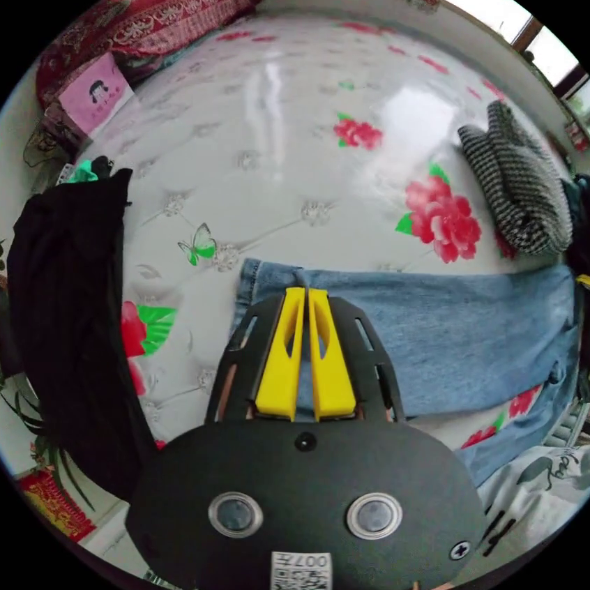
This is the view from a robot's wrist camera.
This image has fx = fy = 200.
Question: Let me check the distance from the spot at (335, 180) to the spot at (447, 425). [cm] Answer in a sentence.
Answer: Between the spot at (335, 180) and the spot at (447, 425), the distance is 33.3 centimetres.

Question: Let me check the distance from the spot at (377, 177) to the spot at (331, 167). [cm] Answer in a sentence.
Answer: Between the spot at (377, 177) and the spot at (331, 167), the distance is 5.6 centimetres.

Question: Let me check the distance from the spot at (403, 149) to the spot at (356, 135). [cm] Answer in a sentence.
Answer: Between the spot at (403, 149) and the spot at (356, 135), the distance is 6.8 centimetres.

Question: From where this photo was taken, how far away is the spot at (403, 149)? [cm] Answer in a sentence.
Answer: The range from the camera to the spot at (403, 149) is 19.5 centimetres.

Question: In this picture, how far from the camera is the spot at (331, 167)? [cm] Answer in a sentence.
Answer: The camera is separated from the spot at (331, 167) by 19.3 centimetres.

